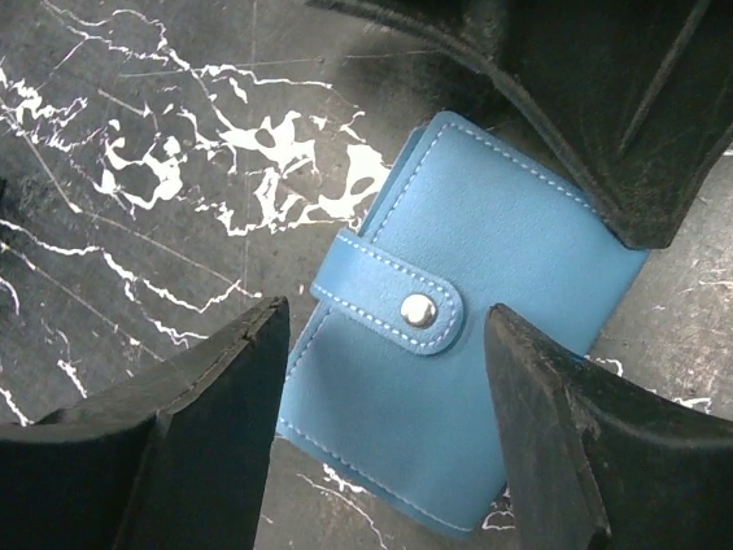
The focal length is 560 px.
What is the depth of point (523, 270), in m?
0.156
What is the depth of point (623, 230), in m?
0.151
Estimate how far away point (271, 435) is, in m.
0.129
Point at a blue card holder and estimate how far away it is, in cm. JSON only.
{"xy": [481, 235], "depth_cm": 15.7}
